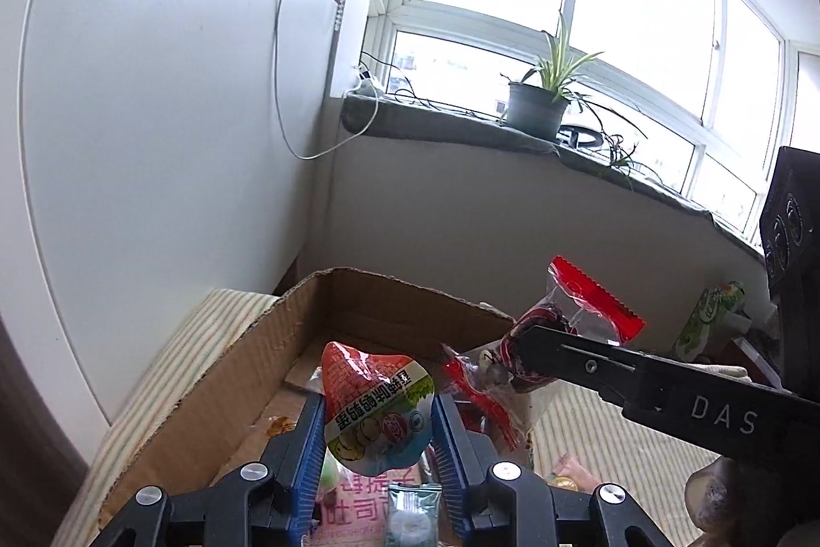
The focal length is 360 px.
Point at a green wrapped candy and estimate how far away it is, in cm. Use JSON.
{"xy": [411, 525], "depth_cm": 13.8}
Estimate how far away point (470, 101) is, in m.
1.22
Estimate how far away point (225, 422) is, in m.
0.19
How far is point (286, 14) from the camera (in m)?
0.33
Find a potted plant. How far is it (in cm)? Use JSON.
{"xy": [542, 98], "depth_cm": 62.0}
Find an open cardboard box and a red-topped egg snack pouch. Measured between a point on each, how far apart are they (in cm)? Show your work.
Open cardboard box: at (247, 367), depth ≈ 21.1 cm
Red-topped egg snack pouch: at (376, 414), depth ≈ 11.1 cm
Gap across the image ≈ 8.1 cm
Depth gap = 21.1 - 11.1 = 10.0 cm
Straight-line distance = √(gap across the image² + depth gap²) = √(8.1² + 10.0²) = 12.9 cm
